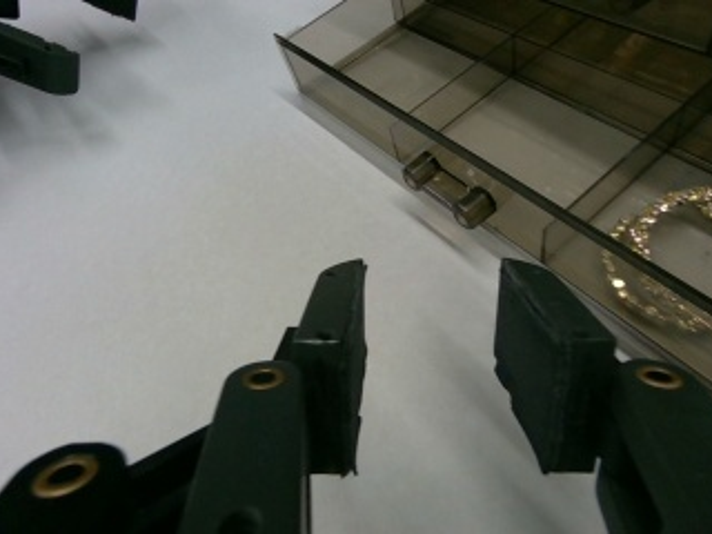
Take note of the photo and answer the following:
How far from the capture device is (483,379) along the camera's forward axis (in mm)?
133

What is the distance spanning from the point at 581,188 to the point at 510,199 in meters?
0.04

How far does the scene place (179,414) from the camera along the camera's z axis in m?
0.15

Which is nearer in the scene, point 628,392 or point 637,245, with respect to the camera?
point 628,392

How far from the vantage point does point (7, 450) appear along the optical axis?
6.32 inches

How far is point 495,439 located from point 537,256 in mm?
58

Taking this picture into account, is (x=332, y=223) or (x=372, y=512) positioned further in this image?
(x=332, y=223)

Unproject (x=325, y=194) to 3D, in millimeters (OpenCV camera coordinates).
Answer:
(-11, -28, 192)

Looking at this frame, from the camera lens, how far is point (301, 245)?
0.590ft

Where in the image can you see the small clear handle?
(450,192)

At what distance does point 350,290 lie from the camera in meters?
0.09

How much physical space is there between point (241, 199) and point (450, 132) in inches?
3.54

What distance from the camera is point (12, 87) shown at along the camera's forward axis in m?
0.32

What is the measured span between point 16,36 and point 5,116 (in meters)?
0.09

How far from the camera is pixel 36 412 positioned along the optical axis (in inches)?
6.54

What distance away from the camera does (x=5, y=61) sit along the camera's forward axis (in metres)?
0.23

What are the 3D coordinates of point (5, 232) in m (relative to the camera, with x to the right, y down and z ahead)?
(-0.159, -0.016, 0.230)

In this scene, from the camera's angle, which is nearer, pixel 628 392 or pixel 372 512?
pixel 628 392
